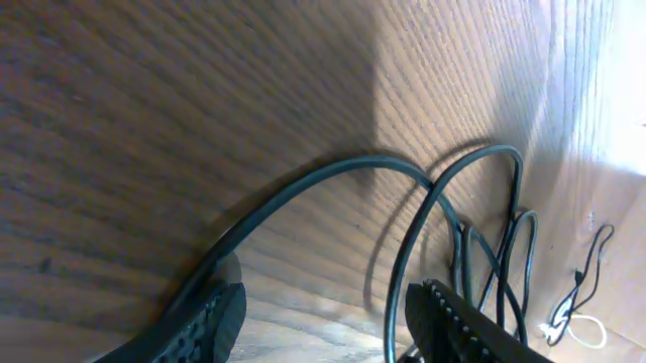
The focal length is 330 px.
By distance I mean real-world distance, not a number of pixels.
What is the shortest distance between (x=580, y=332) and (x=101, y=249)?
3.238ft

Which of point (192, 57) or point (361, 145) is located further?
point (361, 145)

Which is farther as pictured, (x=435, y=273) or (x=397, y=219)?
(x=435, y=273)

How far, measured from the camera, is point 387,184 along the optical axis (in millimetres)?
130

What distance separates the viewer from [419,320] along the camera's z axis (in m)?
0.10

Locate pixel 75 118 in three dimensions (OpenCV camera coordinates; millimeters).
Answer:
(-46, -12, 60)

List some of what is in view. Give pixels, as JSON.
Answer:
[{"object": "black strand", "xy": [396, 293]}]

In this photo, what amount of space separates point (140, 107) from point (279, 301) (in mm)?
77

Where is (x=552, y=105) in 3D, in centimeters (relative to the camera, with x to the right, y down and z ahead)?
(15.6, -5.3, 22.3)

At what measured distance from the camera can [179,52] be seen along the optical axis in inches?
2.65

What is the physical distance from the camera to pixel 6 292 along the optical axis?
63 millimetres

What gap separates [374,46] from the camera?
0.331 ft

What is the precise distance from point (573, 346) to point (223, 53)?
3.203ft

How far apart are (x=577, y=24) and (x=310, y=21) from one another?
0.21m

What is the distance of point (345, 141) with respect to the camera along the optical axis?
0.11 m

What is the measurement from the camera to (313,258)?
117 mm

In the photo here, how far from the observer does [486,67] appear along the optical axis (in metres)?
0.15

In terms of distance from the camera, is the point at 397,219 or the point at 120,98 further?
the point at 397,219
